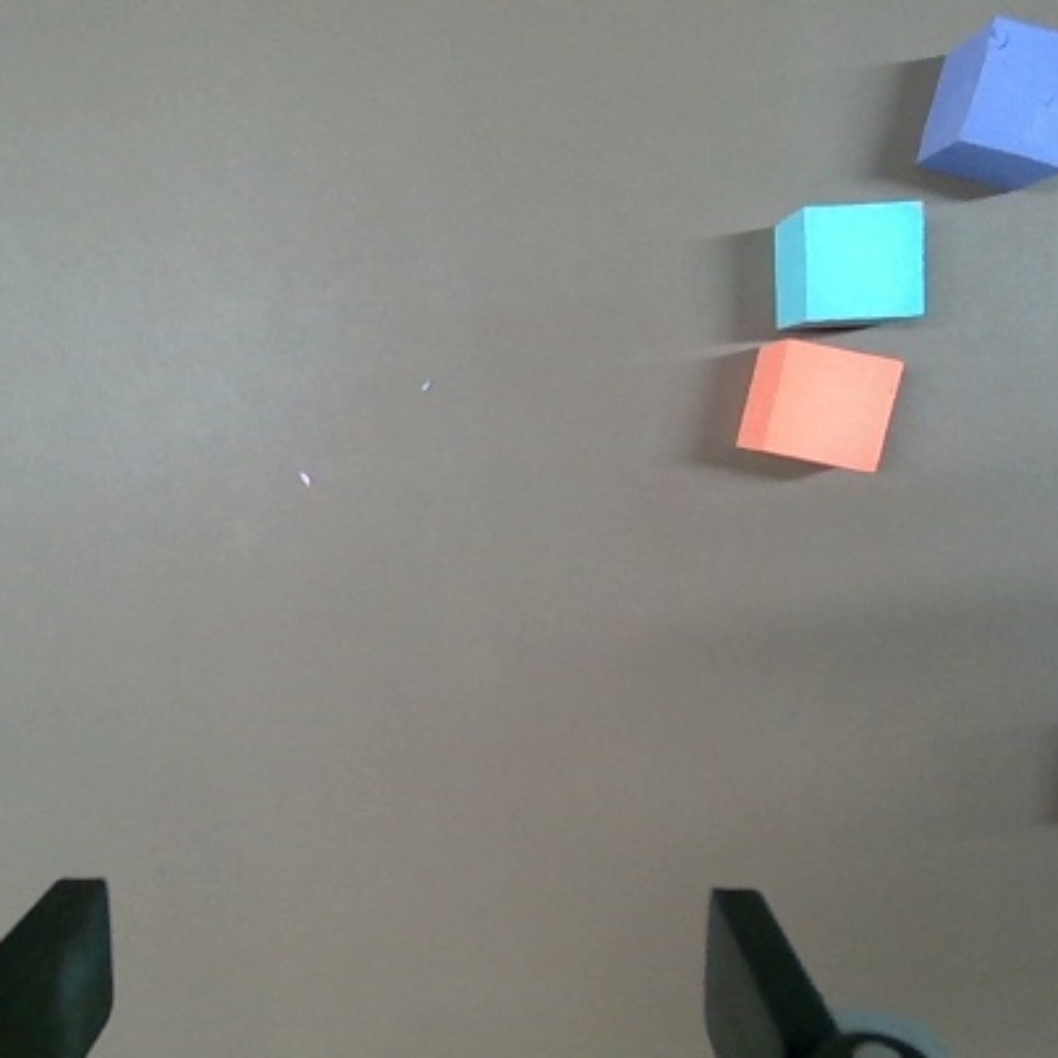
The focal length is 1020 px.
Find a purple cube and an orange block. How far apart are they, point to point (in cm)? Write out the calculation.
Purple cube: pixel (1017, 87), depth ≈ 51.4 cm
Orange block: pixel (818, 401), depth ≈ 53.6 cm
Gap in the image plane ≈ 18.4 cm
Depth gap = 53.6 − 51.4 = 2.2 cm
Straight-line distance = √(gap in the image plane² + depth gap²) = √(18.4² + 2.2²) = 18.5 cm
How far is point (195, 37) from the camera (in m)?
0.572
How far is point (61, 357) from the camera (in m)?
0.598
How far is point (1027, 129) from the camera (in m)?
0.516
